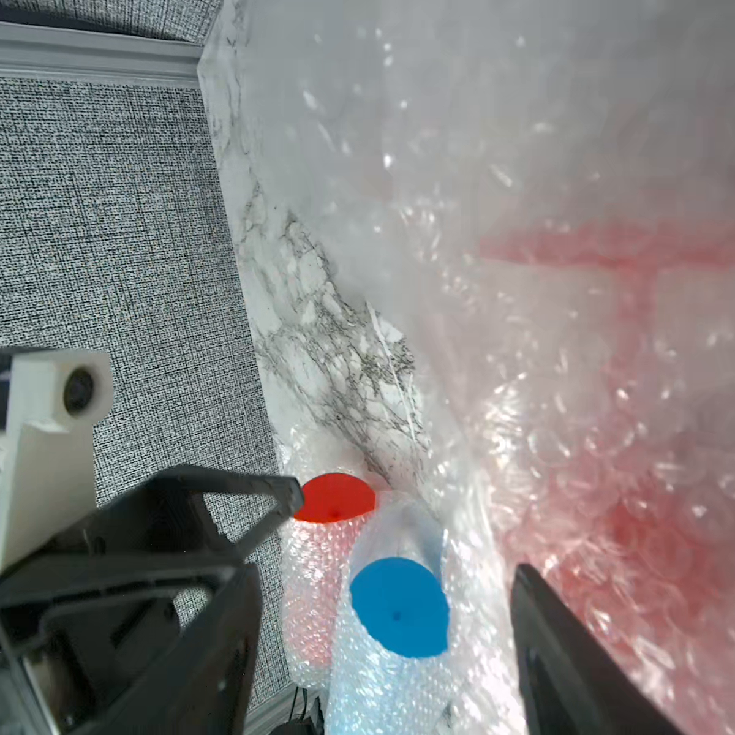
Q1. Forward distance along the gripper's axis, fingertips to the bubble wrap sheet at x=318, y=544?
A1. Along where the gripper points, the separation between its tips and the bubble wrap sheet at x=318, y=544 is 0.157 m.

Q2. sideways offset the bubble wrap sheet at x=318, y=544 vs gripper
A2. The left/right displacement of the bubble wrap sheet at x=318, y=544 relative to the tool tip is 0.054 m to the left.

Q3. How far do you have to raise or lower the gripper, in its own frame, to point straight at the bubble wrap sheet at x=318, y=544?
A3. The up/down move of the end effector in its own frame that lines it up with the bubble wrap sheet at x=318, y=544 is 0.169 m down.

